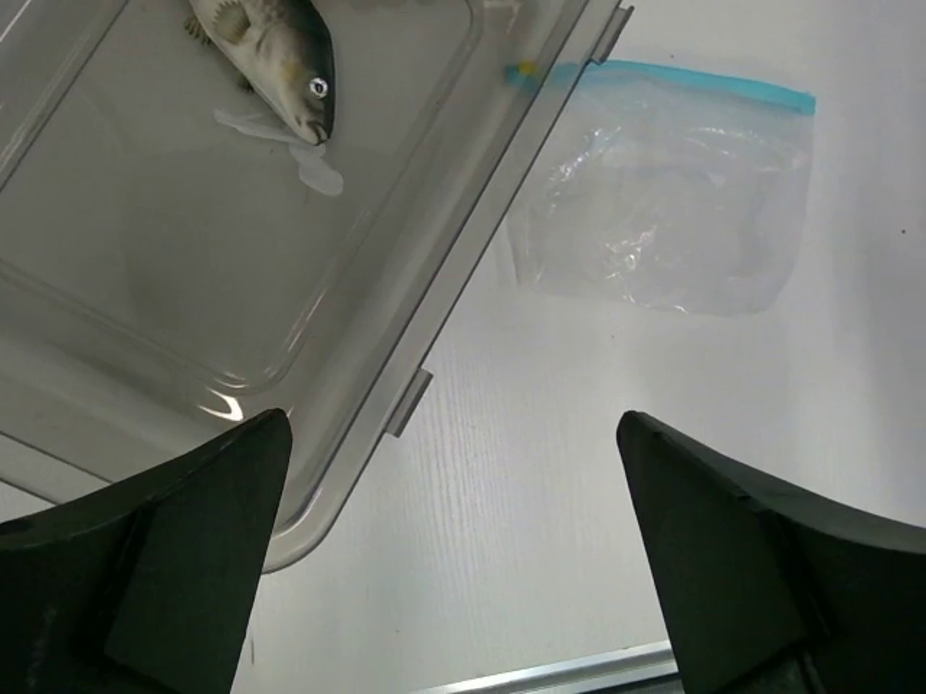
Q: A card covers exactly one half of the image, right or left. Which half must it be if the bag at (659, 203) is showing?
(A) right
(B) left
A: (B) left
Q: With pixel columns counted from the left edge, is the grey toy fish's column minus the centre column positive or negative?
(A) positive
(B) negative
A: (B) negative
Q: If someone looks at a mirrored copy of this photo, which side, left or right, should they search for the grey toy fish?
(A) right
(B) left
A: (A) right
